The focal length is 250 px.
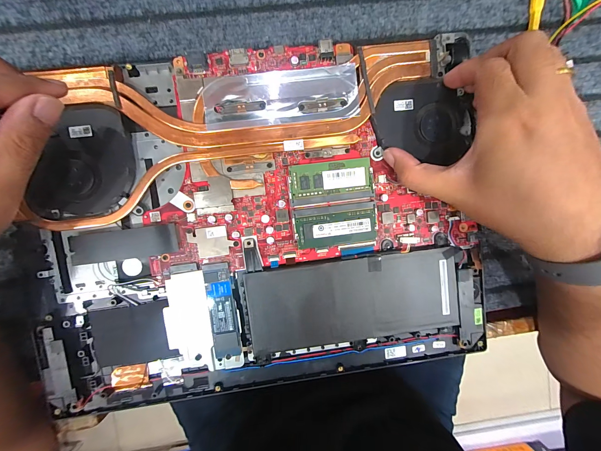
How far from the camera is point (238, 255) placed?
220mm

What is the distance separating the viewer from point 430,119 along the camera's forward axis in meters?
0.22

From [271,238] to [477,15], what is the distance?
27.7 centimetres

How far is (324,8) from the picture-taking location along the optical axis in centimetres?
22.5

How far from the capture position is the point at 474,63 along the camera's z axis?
0.18 metres

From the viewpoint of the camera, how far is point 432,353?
24.5cm

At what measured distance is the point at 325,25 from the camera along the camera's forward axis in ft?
0.74

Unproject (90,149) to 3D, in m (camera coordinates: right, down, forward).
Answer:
(-0.165, -0.060, 0.200)

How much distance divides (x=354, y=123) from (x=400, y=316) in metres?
0.17

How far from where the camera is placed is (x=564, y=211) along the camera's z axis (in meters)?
0.15

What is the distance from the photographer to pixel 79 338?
0.21 meters

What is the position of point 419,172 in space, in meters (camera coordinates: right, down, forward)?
(0.090, -0.040, 0.193)

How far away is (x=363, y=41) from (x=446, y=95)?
89 mm

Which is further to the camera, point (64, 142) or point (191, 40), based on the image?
point (191, 40)

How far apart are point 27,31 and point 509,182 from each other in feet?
1.27

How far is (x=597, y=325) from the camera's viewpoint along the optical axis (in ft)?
0.61

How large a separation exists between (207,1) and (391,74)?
169mm

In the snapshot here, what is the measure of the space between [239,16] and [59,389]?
351 mm

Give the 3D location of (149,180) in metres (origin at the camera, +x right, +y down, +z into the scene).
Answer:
(-0.121, -0.036, 0.205)
